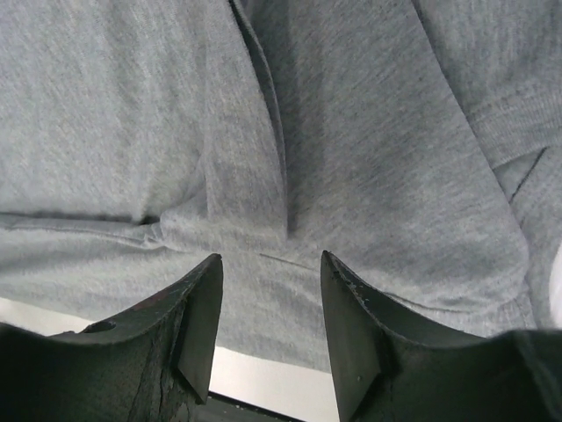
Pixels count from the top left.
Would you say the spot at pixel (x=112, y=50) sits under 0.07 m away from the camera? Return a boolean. False
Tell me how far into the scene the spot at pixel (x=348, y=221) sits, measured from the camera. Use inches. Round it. 6 in.
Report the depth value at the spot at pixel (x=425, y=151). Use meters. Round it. 0.14 m.
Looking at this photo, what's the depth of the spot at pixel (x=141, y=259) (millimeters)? 239 mm.
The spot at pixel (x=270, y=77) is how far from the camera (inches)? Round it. 5 in.
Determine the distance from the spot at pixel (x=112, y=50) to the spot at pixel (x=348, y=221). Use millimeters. 139 mm.
